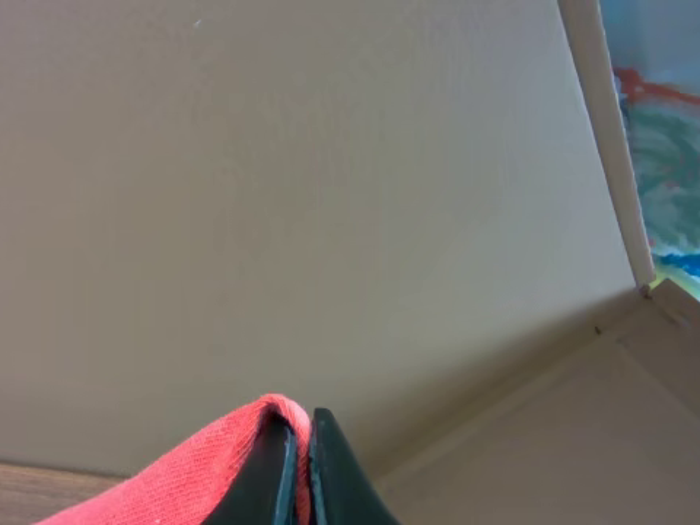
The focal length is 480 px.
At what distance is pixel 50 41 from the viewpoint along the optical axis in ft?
0.919

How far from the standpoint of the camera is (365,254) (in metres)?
0.528

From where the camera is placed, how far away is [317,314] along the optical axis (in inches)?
21.94

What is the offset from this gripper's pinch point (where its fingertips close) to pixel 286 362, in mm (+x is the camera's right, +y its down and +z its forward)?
(-71, 92, 498)

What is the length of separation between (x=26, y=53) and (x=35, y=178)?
0.297 feet

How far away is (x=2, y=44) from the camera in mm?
270

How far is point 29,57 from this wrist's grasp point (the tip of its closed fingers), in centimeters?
31.4

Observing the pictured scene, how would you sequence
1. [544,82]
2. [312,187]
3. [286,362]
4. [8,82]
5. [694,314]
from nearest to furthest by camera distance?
[8,82]
[312,187]
[544,82]
[286,362]
[694,314]

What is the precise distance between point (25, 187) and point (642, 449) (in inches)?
35.81

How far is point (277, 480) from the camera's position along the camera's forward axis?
65 millimetres

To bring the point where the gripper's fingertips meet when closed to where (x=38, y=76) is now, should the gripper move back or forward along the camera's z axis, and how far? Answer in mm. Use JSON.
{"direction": "forward", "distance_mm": 194}

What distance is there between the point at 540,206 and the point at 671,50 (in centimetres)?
223.2

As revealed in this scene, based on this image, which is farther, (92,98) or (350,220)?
(350,220)

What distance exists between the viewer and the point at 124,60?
1.004ft

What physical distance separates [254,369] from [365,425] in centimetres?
28.6

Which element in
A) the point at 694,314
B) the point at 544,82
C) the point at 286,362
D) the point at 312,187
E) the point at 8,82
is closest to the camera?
the point at 8,82

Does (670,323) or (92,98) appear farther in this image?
(670,323)

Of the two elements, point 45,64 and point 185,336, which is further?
point 185,336

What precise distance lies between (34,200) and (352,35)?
274mm

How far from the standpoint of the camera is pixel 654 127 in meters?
2.350

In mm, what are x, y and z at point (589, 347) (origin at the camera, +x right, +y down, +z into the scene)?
(428, 154, 888)

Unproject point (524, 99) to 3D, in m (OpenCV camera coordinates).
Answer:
(0.171, -0.161, 0.485)

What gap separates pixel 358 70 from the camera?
1.271ft

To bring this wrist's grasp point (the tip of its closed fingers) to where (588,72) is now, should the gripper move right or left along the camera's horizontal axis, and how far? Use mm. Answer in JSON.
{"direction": "right", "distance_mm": 248}

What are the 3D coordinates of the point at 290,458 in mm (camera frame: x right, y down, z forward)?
(-9, 30, 72)

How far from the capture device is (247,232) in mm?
441

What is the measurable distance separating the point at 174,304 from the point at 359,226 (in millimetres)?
205
